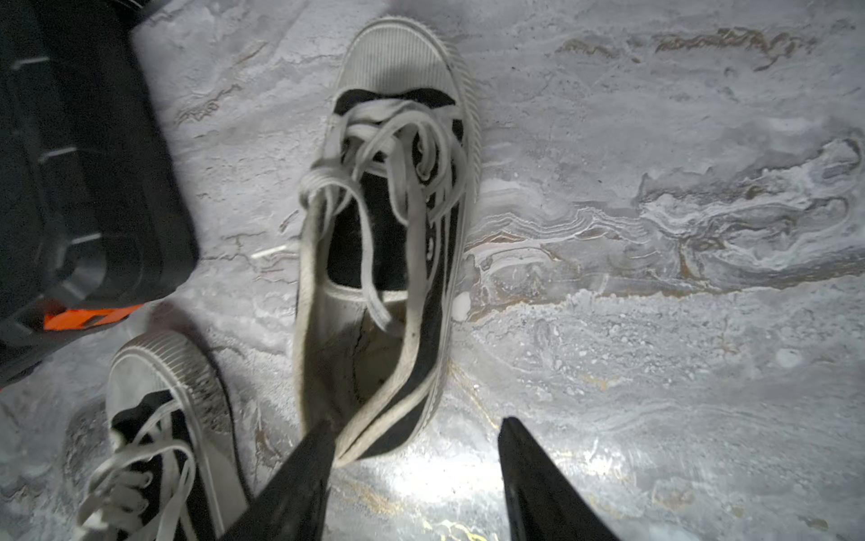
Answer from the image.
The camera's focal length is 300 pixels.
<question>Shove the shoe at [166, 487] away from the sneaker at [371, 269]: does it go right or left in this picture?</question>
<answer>left</answer>
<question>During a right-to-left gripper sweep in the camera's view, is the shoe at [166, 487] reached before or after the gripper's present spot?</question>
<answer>after</answer>
